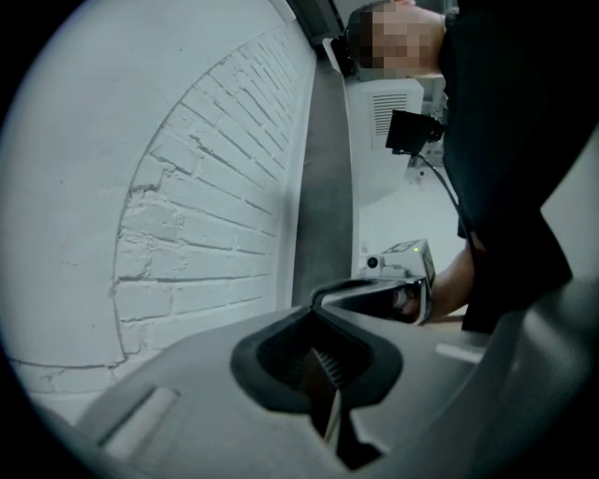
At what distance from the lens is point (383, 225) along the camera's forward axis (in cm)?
311.3

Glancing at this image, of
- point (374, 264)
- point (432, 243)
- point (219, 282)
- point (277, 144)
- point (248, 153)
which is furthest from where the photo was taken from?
point (432, 243)

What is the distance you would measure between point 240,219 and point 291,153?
0.382 m

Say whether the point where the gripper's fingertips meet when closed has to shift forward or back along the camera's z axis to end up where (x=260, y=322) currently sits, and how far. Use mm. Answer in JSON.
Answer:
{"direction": "back", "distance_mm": 32}

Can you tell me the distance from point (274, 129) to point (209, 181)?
0.338 metres

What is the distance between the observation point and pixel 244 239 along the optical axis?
12.89 inches

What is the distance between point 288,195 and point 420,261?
44.9cm

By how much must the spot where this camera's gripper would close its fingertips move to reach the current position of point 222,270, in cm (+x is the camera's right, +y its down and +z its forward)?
(-17.5, 1.6, 15.9)

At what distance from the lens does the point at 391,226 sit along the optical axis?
3.050 metres

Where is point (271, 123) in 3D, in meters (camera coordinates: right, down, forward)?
(-0.104, -0.395, 0.405)

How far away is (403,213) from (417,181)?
1163 mm

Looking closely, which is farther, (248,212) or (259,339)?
(248,212)

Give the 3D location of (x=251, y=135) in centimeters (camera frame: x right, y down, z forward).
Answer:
(-14.1, -28.6, 32.9)

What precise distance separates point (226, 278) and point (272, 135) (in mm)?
463

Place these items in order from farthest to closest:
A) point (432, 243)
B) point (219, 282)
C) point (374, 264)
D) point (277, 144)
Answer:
point (432, 243) > point (277, 144) > point (219, 282) > point (374, 264)

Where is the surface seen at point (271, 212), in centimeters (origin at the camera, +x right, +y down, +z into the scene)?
(-9.2, -7.7, 42.2)

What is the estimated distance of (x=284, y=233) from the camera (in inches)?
18.79

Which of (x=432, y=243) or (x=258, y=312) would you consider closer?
(x=258, y=312)

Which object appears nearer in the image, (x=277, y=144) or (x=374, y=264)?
(x=374, y=264)

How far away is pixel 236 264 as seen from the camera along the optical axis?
0.303 metres

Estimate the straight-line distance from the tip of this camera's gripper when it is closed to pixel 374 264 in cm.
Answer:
13.7

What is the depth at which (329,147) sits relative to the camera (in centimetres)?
54.9

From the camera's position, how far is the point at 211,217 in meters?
0.249

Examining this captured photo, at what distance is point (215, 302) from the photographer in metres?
0.246

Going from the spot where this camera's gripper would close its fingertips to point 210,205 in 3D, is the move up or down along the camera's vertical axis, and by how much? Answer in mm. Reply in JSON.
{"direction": "up", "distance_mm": 117}

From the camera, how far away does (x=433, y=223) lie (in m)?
2.759

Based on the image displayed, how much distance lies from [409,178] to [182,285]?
184.95 inches
